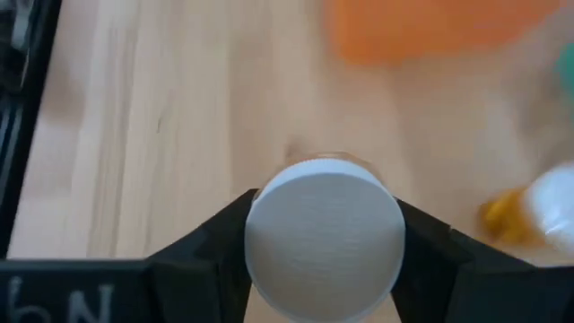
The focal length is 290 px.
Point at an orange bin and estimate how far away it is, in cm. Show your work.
Pixel: (386, 30)
Endpoints: (330, 31), (525, 31)
Span in the image = 525 - 330 = 195 px
Physical span ~ 16.3 cm
Distance from the camera = focal length * physical span / span in the image = 290 * 16.3 / 195 = 24.2 cm
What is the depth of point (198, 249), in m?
0.065
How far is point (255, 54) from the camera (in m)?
0.265
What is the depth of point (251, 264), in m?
0.078
